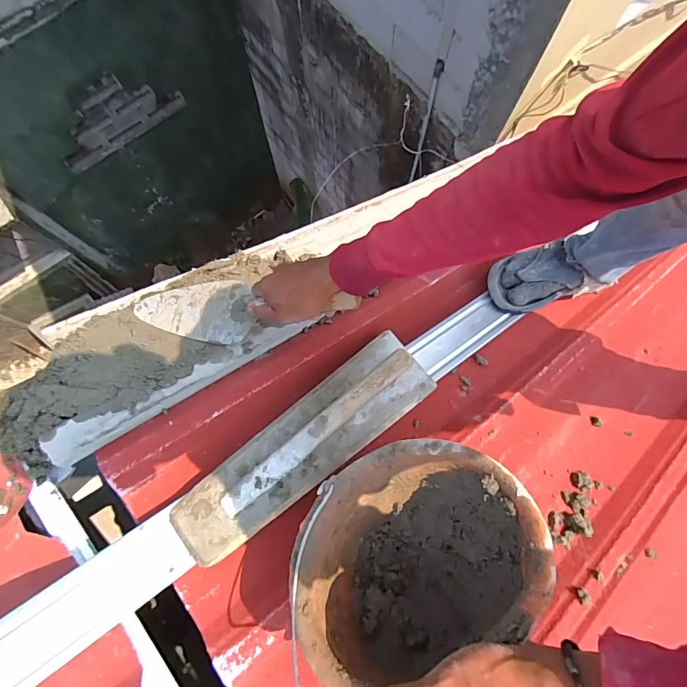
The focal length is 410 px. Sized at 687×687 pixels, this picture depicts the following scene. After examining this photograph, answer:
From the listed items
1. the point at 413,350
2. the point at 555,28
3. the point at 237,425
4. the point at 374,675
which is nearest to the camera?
the point at 374,675

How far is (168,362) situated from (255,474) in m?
0.186

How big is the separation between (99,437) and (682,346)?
1087 mm

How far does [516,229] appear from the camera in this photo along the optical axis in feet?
1.056

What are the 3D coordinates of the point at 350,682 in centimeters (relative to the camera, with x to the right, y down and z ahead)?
(0.5, 28.9, 34.8)

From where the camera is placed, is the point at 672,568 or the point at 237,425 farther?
the point at 672,568

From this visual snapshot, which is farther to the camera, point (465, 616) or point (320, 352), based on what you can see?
point (320, 352)

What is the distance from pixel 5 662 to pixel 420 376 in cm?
57.0

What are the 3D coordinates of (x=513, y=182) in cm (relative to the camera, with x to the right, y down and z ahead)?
(12.5, -11.8, 29.9)

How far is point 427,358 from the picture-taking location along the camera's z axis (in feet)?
2.132

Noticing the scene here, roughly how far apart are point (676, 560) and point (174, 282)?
3.023 ft

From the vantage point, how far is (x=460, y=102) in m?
1.969

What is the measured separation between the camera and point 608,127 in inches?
9.59

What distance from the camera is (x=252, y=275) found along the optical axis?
63.1cm

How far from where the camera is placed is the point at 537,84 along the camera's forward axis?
5.536 ft

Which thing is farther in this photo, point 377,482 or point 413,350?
point 413,350

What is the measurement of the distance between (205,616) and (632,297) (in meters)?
0.944

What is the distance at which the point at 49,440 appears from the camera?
0.468m

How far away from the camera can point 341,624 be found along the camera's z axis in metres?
0.433

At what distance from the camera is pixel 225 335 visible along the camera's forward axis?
21.80 inches

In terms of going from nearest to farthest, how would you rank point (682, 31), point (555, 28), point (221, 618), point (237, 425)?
point (682, 31), point (221, 618), point (237, 425), point (555, 28)

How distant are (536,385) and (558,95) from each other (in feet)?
5.696

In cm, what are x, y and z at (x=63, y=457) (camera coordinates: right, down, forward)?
(-32.7, 13.2, 47.0)
